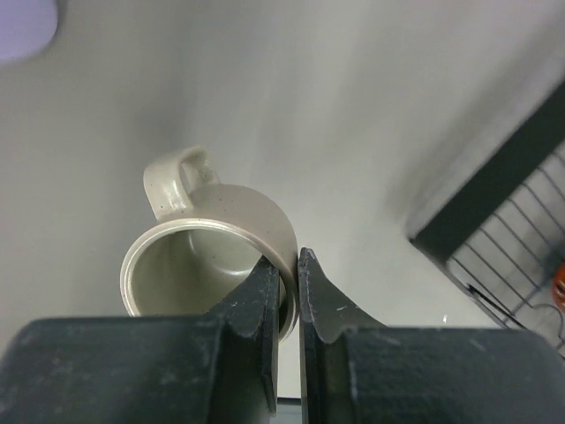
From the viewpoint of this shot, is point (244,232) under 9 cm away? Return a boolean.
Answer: False
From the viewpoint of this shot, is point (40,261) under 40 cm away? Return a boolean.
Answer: True
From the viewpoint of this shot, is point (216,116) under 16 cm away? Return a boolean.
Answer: False
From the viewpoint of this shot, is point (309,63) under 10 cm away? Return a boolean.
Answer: False
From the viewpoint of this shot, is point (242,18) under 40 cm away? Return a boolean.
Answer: True
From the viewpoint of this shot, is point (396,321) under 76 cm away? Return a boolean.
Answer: True
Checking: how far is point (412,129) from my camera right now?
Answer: 28.2 cm
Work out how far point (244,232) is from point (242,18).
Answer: 18.2 cm
